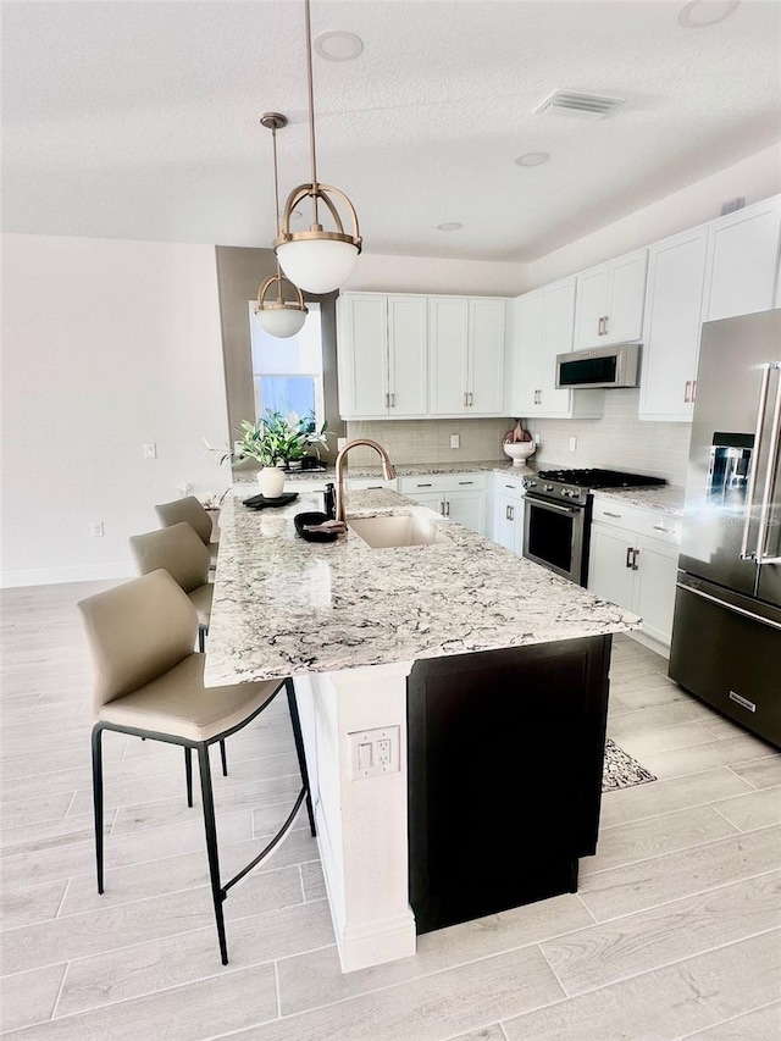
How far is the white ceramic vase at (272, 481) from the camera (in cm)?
318.4
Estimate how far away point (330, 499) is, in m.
2.688
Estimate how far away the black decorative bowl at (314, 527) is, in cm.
240.8
